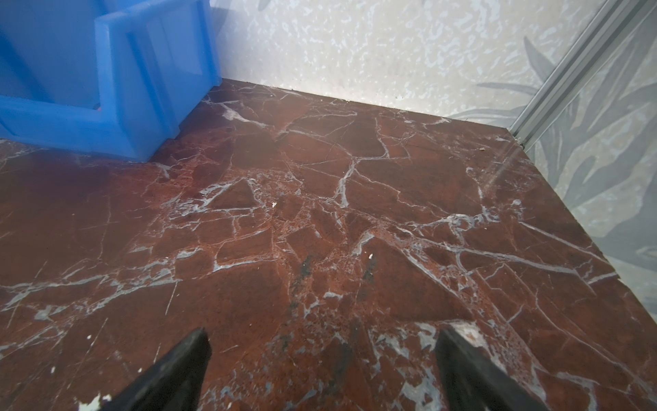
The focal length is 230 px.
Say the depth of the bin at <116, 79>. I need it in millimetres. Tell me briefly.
Close to 193 mm.
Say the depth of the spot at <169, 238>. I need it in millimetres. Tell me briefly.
Close to 191 mm.
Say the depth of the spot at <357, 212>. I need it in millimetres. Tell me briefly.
Close to 235 mm.
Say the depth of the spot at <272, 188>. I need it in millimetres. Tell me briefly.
Close to 241 mm.
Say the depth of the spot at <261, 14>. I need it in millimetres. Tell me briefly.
Close to 356 mm.
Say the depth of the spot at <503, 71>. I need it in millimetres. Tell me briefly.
Close to 369 mm.
